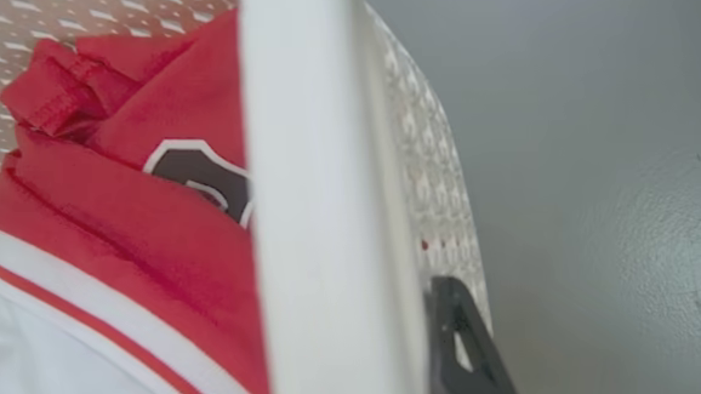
**Is the spot at pixel (73, 252) less than 8 cm away from where the picture was taken? True or false?**
False.

**Is the spot at pixel (132, 209) less than 13 cm away from where the picture was taken? True or false?**
False.

**Is the spot at pixel (60, 298) less than 40 cm away from where the picture was taken? True or false?**
True.

**Is the spot at pixel (223, 222) less than 7 cm away from where the picture was taken? True or false?**
False.

**Is the spot at pixel (154, 354) less than 11 cm away from where the picture was taken? True or false?**
False.

**Is the spot at pixel (210, 114) less than 40 cm away from where the picture was taken? True or false?**
True.

**Estimate the distance between the camera and the spot at pixel (205, 84). (Unit: centimetres)**
18.3 cm.

